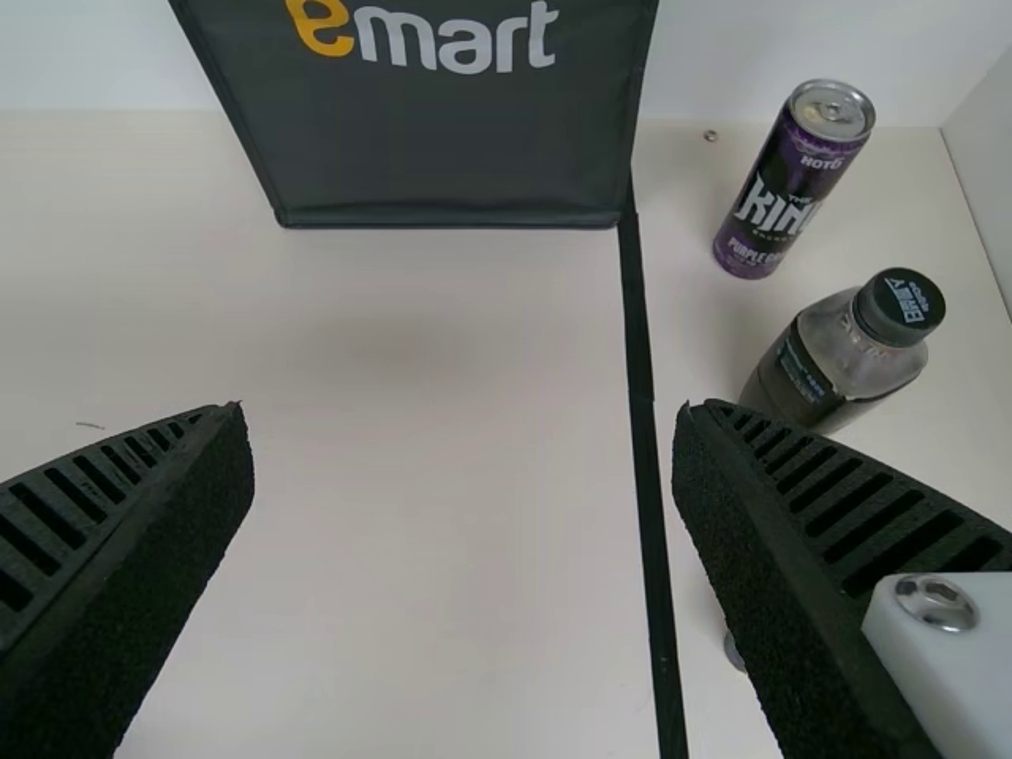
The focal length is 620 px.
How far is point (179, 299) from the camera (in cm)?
49.9
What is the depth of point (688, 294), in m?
0.509
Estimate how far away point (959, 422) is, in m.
0.467
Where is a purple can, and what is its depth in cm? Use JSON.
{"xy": [824, 125], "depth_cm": 38.7}
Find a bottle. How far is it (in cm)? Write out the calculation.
Pixel: (851, 348)
Endpoints: (812, 305), (877, 403)
Apparent size = sqrt((877 - 812)^2 + (403 - 305)^2) = 118 px
Actual size ≈ 6.5 cm
Distance from the camera = focal length * actual size / apparent size = 620 * 6.5 / 118 = 34.2 cm
